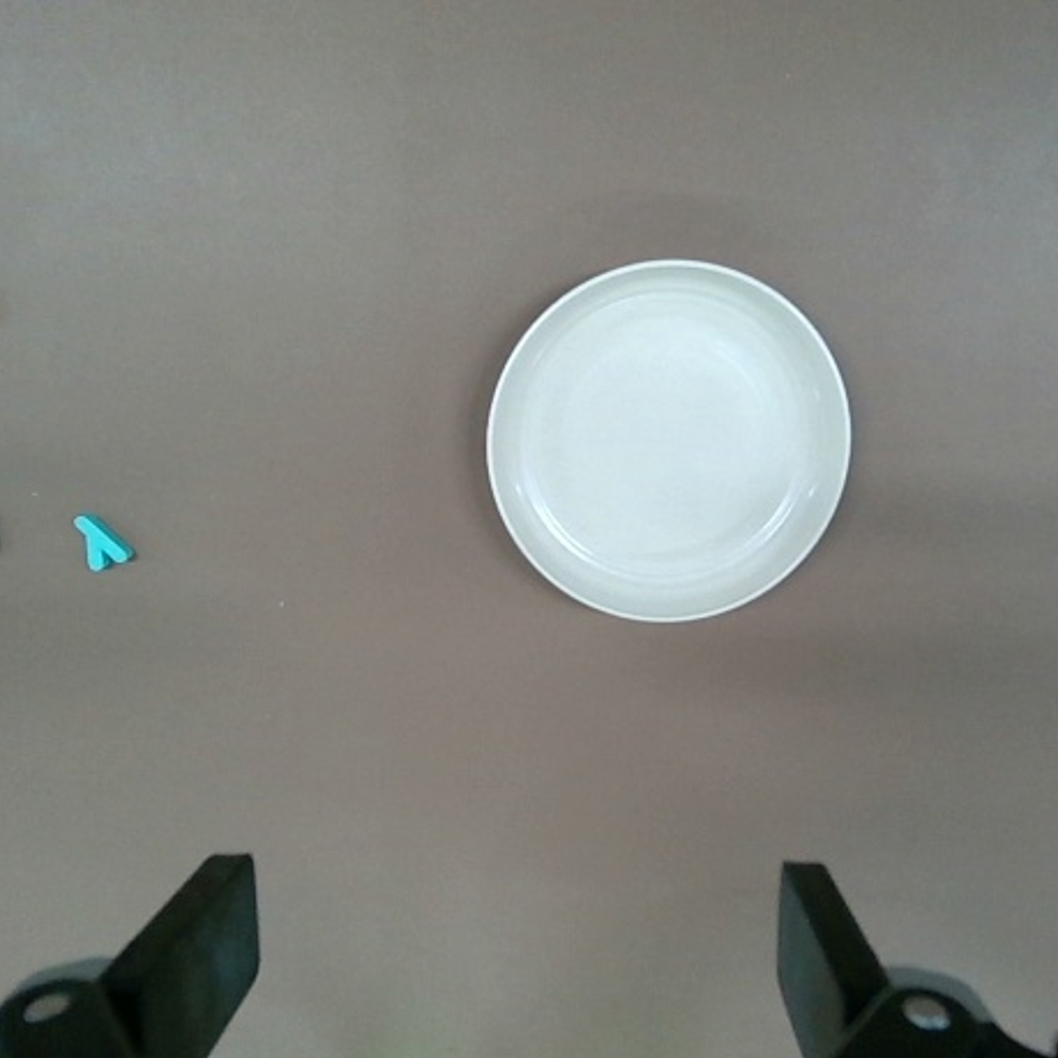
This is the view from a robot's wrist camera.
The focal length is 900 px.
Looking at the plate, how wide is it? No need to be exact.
197 mm
